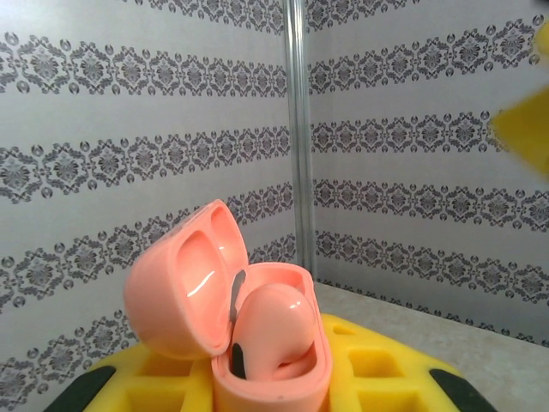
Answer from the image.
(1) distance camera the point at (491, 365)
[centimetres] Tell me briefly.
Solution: The point at (491, 365) lies at roughly 50.4 centimetres from the camera.
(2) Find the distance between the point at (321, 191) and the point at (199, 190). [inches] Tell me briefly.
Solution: The point at (199, 190) lies at a distance from the point at (321, 191) of about 12.8 inches.
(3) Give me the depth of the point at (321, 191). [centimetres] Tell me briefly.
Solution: In camera coordinates, the point at (321, 191) has a depth of 83.5 centimetres.
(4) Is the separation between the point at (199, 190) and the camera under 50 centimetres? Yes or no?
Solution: no
